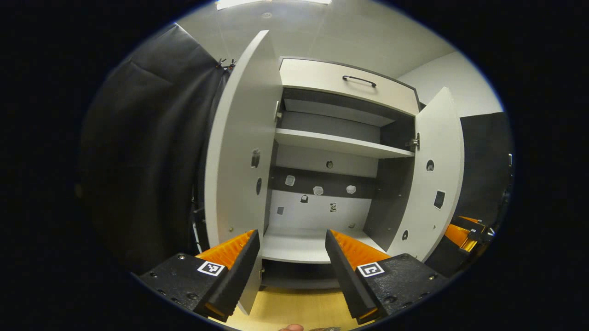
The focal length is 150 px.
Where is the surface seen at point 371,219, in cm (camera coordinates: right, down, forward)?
(38.8, 29.6, 62.1)

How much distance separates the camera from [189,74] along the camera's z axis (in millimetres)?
400

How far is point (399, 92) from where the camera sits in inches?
13.98

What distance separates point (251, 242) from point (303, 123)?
2.147ft

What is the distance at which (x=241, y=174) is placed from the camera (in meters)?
0.19

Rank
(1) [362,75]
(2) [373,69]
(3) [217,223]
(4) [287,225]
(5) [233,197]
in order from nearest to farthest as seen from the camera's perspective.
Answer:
1. (3) [217,223]
2. (5) [233,197]
3. (1) [362,75]
4. (4) [287,225]
5. (2) [373,69]

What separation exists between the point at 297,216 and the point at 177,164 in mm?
611

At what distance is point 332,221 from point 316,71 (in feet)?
2.40

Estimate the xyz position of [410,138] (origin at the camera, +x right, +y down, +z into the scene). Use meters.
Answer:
(0.428, -0.124, 0.402)

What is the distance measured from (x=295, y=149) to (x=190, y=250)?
0.87 meters

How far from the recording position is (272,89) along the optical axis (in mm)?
271

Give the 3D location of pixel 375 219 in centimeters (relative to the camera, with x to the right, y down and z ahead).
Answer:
(38.9, 27.5, 58.1)

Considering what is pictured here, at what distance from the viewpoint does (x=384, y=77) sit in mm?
357

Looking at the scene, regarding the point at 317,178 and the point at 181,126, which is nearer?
the point at 181,126

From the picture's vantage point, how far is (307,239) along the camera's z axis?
0.58 m

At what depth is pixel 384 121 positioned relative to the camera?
1.714ft

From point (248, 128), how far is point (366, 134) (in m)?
0.64

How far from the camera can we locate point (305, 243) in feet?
1.78

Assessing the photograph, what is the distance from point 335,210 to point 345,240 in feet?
2.00

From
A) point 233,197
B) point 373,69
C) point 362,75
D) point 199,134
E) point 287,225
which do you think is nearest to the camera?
point 233,197

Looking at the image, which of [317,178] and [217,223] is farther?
[317,178]

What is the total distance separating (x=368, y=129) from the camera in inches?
25.56

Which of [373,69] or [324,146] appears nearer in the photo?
[324,146]
